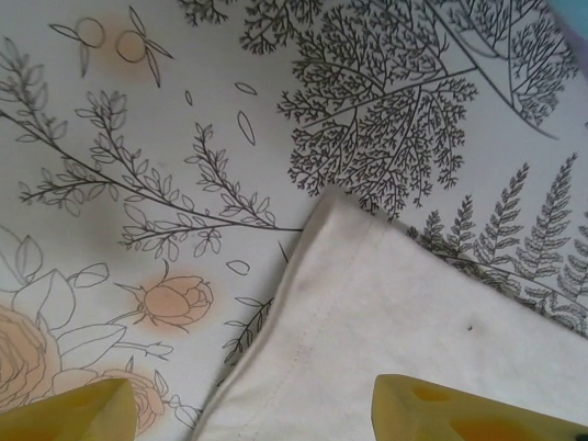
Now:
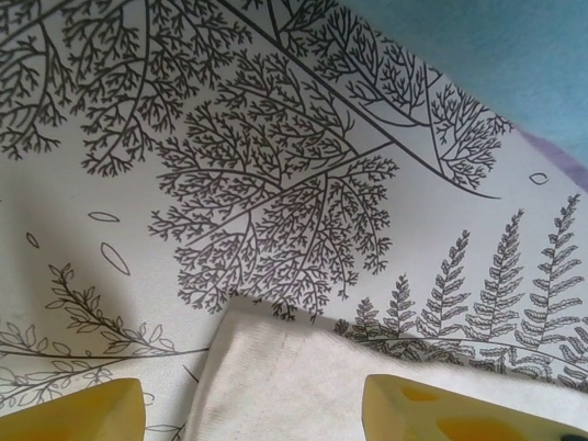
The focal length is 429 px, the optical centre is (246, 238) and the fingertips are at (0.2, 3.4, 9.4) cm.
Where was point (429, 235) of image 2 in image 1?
[495, 161]
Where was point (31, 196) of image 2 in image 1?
[196, 60]
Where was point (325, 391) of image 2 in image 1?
[390, 293]
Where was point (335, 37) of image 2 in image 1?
out of view
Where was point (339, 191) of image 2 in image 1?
[428, 104]
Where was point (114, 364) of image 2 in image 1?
[225, 228]
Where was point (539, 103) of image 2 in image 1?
out of view
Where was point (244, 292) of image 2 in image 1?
[339, 181]
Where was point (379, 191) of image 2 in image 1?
[459, 111]
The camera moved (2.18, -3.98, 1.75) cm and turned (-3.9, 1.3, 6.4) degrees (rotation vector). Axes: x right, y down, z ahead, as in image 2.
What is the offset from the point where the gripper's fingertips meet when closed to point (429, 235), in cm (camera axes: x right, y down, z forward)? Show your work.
In image 1: (495, 161)
Lens distortion: small
Without the rotation = (495, 161) rotated by (3.9, -1.3, -6.4) degrees = (474, 105)
Disparity in y = 105 − 235 = -130 px
Pixels from centre = 105 − 238 = -133 px
Depth = (focal length × move down − pixels from centre × move ahead) ÷ disparity = (429 × (-3.98) − (-133) × 1.75) ÷ (-130) = (-1707.42 − (-232.75)) ÷ (-130) = -1474.67 ÷ (-130) = 11.3 cm
Right of the camera = (x − centre x) × depth ÷ focal length = (429 − 246) × 11.3 ÷ 429 = 4.8 cm
Down from the camera = (y − centre y) × depth ÷ focal length = (235 − 238) × 11.3 ÷ 429 = -0.1 cm
From the fingertips = (right, down, depth) − fingertips = (4.8, -0.1, 11.3) − (0.2, 3.4, 9.4) = (4.6, -3.5, 1.9) cm
Between the fingers? no
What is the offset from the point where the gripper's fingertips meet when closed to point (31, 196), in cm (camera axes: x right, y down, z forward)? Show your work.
In image 1: (196, 60)
Lens distortion: small
Without the rotation = (196, 60) rotated by (3.9, -1.3, -6.4) degrees = (163, 32)
Disparity in y = 32 − 196 = -164 px
Pixels from centre = 32 − 238 = -206 px
Depth = (focal length × move down − pixels from centre × move ahead) ÷ disparity = (429 × (-3.98) − (-206) × 1.75) ÷ (-164) = (-1707.42 − (-360.5)) ÷ (-164) = -1346.92 ÷ (-164) = 8.2 cm
Right of the camera = (x − centre x) × depth ÷ focal length = (31 − 246) × 8.2 ÷ 429 = -4.1 cm
Down from the camera = (y − centre y) × depth ÷ focal length = (196 − 238) × 8.2 ÷ 429 = -0.8 cm
From the fingertips = (right, down, depth) − fingertips = (-4.1, -0.8, 8.2) − (0.2, 3.4, 9.4) = (-4.3, -4.2, -1.2) cm
Between the fingers? no
